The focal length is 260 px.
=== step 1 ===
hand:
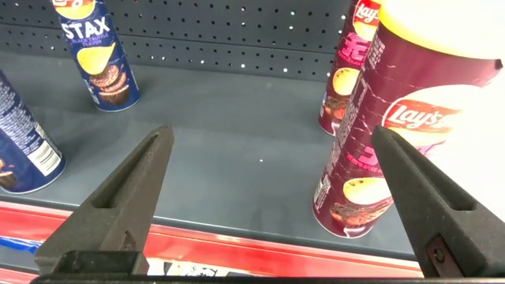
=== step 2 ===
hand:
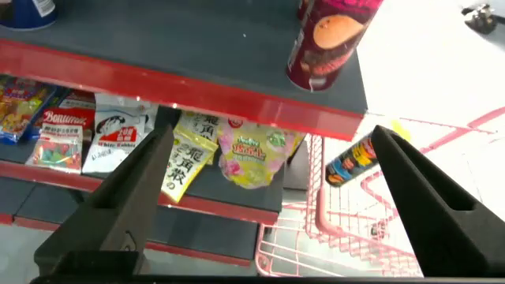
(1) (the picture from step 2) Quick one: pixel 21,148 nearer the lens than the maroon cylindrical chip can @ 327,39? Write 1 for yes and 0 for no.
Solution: 0
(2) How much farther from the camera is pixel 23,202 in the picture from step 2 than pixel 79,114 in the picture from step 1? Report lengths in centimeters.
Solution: 57.1
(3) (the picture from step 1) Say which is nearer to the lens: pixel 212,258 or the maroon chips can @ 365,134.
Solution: maroon chips can @ 365,134
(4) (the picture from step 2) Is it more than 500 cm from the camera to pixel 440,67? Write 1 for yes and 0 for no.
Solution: 0
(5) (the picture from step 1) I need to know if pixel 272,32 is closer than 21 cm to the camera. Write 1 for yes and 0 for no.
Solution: 0
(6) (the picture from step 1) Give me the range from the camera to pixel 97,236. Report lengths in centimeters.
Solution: 6.6
